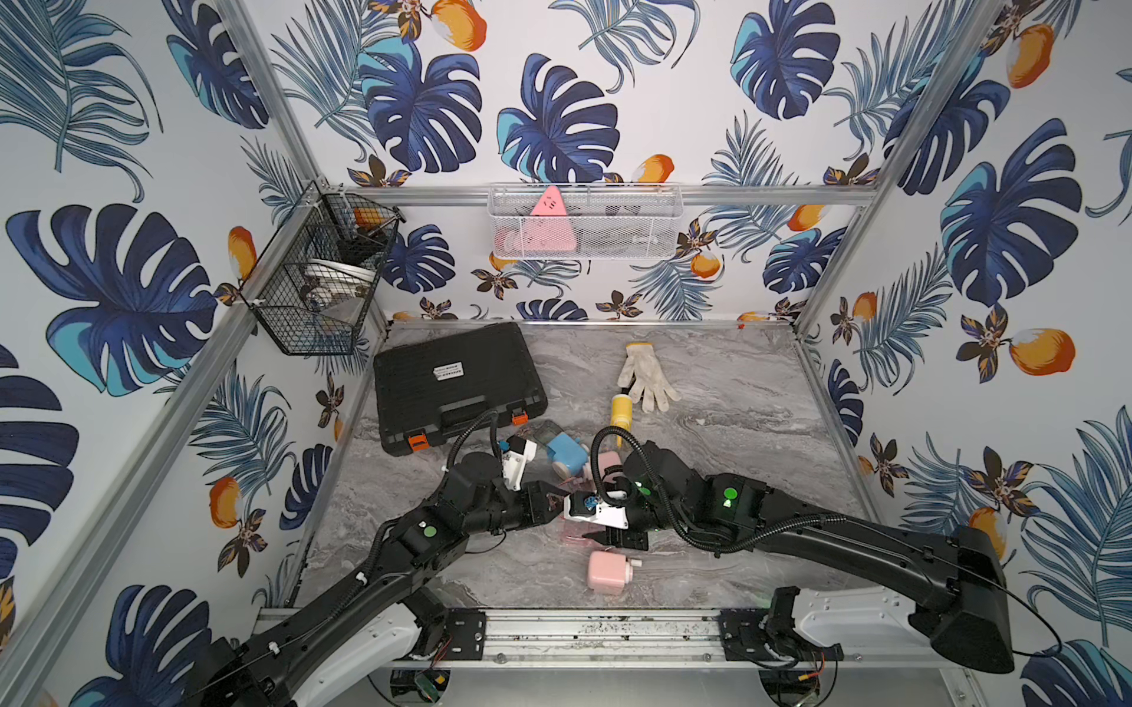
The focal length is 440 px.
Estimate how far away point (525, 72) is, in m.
0.784
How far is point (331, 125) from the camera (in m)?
0.857
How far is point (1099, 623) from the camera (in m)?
0.544
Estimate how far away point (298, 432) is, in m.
0.884
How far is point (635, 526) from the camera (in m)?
0.619
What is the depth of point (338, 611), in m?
0.474
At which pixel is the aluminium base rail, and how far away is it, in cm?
(664, 638), 77.3 cm
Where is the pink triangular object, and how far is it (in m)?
(548, 228), 0.923 m
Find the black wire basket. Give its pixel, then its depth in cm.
(316, 293), 84.5 cm
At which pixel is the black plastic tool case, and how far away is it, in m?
(430, 389), 1.015 m
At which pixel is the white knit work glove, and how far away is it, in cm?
(650, 383), 108.2 cm
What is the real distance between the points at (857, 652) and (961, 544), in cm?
44.5
